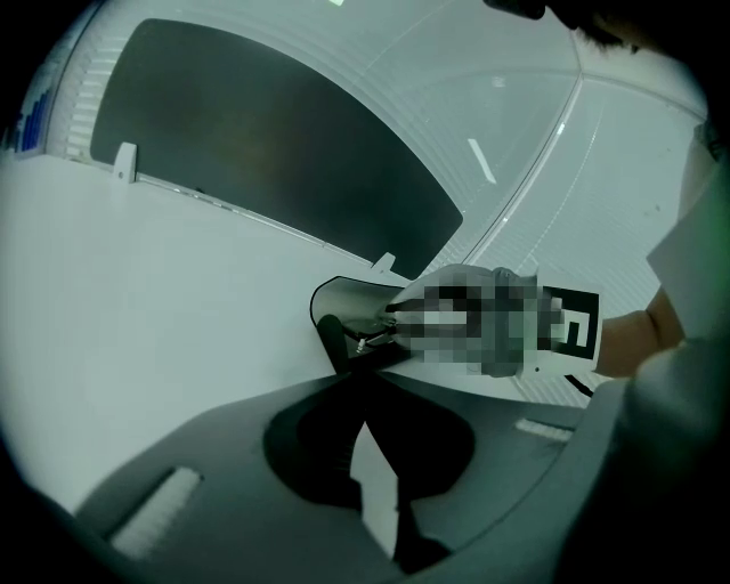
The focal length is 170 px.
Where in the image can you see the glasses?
[371, 337]

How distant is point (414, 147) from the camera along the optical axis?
0.287 m

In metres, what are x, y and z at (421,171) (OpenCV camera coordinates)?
(0.109, -0.235, 0.293)

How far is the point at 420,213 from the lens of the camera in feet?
1.173

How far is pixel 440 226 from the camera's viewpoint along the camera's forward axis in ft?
1.328

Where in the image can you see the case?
(343, 300)

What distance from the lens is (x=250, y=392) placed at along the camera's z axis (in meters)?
0.091

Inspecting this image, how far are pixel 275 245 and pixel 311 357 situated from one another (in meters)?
0.178

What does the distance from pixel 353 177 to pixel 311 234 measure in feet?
0.408

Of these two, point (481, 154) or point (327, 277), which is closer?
point (327, 277)

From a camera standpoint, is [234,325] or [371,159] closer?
[234,325]

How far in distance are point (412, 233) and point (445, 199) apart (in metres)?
0.116

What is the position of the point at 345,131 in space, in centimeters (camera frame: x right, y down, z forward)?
(-3.2, -24.2, 20.7)

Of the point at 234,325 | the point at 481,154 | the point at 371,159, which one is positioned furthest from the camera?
the point at 481,154

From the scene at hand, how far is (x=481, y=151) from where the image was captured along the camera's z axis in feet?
1.104

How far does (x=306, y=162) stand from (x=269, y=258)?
15.8 centimetres

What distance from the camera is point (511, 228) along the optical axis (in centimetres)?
50.8

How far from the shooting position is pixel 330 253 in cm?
32.3

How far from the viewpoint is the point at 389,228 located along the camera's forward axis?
0.354 m
